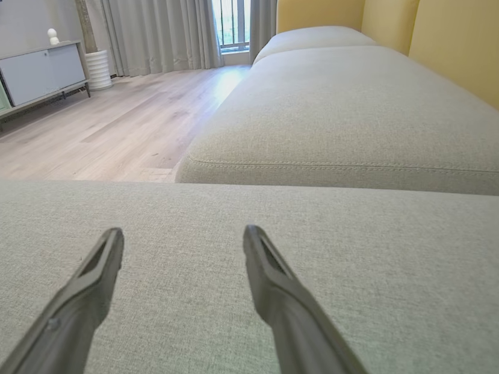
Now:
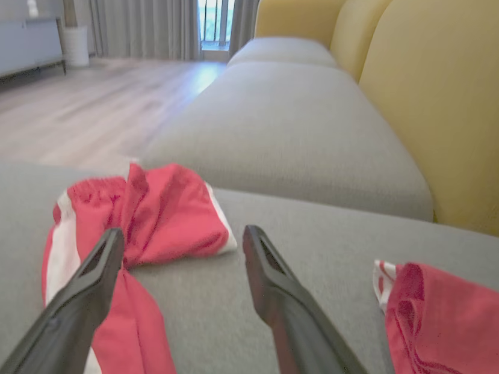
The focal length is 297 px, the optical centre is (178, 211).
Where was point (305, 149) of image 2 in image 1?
[386, 127]
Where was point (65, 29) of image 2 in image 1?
[85, 54]
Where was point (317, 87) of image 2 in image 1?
[369, 64]
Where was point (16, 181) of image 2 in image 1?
[40, 200]
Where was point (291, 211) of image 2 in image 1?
[411, 203]
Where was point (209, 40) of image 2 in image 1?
[228, 44]
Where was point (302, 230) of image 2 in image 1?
[445, 229]
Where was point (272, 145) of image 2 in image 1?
[342, 127]
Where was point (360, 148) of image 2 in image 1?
[454, 119]
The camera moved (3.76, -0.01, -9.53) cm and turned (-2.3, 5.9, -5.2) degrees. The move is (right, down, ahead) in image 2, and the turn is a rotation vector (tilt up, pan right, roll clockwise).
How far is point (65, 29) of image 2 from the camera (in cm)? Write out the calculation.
Same point in image 1: (85, 54)
Lens distortion: small
Corrected for the turn = (85, 54) rotated by (2.3, -5.9, 5.2) degrees = (64, 22)
Parallax in y = 22 - 29 = -7 px, too small to triangulate
Estimated depth ≈ 276.6 cm
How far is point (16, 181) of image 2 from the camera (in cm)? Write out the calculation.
Same point in image 1: (40, 200)
Lens distortion: small
Corrected for the turn = (40, 200) rotated by (2.3, -5.9, 5.2) degrees = (3, 172)
Parallax in x = 3 - 16 = -13 px
Pixels from centre = 3 - 178 = -175 px
Depth = (focal length · move right - pixels from centre · move ahead) / parallax = (297 · 3.76 - (-175) · (-9.53)) / (-13) = (1116.72 - 1667.75) / (-13) = -551.03 / (-13) = 42.4 cm
